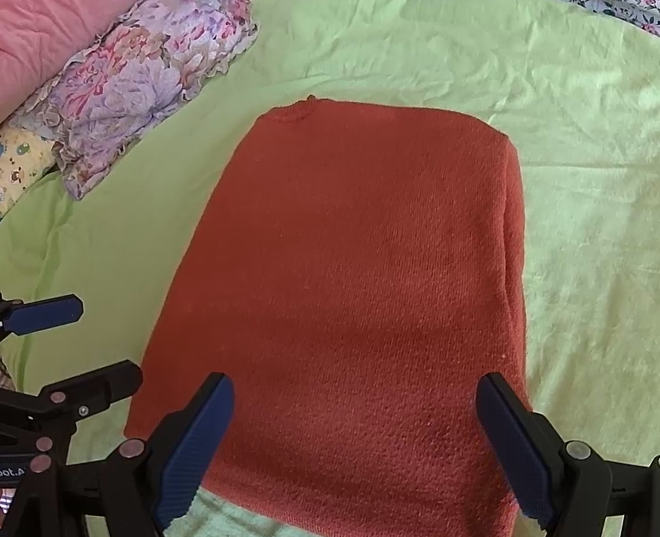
How much distance separates the camera from the point at 603,455?
Options: 6.7 centimeters | 3.6 centimeters | 12.4 centimeters
Answer:
12.4 centimeters
Please estimate how far the point at 341,4 lies from the point at 603,455.
Options: 87.1 centimeters | 54.8 centimeters | 34.5 centimeters | 138.5 centimeters
Answer:
54.8 centimeters
Estimate how far the point at 180,272 lies from the point at 357,380 in the physical scene.
Options: 14.5 centimeters | 25.7 centimeters | 8.2 centimeters
Answer:
14.5 centimeters
